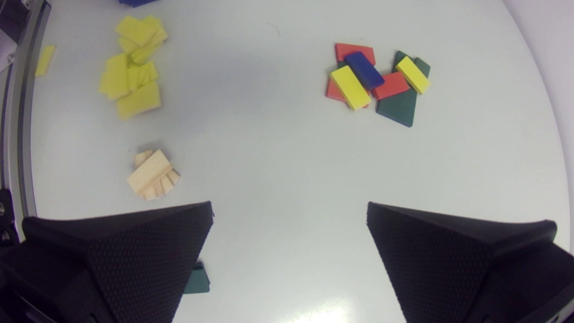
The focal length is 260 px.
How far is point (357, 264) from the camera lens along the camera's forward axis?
0.712 feet

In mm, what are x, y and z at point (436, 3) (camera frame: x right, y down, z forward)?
(226, -236, 283)

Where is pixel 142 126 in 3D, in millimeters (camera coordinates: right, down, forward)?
(-132, -30, 207)

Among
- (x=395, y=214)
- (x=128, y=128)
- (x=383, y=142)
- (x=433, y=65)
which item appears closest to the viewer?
(x=395, y=214)

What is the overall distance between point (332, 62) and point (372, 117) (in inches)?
2.66

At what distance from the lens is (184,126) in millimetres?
213

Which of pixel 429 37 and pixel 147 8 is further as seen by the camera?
pixel 429 37

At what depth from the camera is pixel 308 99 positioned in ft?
0.760

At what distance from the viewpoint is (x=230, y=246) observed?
20.5cm

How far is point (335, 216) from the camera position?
220 millimetres

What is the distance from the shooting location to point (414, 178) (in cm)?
23.6

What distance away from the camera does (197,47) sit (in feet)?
0.735

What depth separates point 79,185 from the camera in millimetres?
190

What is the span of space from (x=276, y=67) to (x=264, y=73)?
0.52 inches

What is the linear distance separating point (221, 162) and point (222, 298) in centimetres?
12.2

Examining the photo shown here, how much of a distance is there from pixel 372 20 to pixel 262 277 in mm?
296

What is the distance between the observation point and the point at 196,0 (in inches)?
9.09

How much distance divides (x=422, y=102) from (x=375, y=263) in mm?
178

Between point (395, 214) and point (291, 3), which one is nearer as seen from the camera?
point (395, 214)

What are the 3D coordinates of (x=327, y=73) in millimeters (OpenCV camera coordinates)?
(39, -85, 238)

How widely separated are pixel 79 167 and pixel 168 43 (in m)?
0.155

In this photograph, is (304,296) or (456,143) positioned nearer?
(304,296)

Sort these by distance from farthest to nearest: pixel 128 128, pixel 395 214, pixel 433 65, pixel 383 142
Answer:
pixel 433 65 > pixel 383 142 > pixel 128 128 > pixel 395 214
